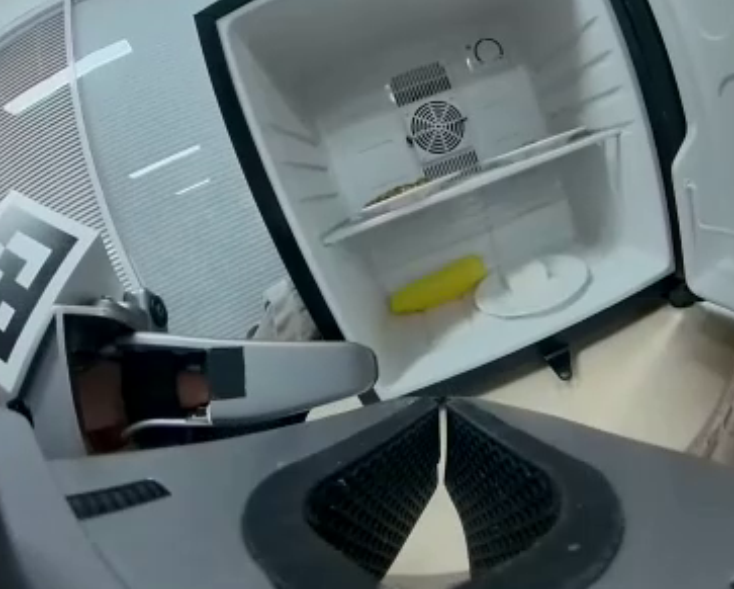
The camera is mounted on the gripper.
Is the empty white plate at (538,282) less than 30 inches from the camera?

Yes.

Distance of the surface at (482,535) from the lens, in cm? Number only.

8.4

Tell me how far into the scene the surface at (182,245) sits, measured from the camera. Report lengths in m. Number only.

1.049

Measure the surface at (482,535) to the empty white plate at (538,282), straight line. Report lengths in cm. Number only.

33.4

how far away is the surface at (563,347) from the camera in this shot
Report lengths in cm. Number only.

28.5

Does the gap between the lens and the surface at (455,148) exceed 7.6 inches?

Yes.

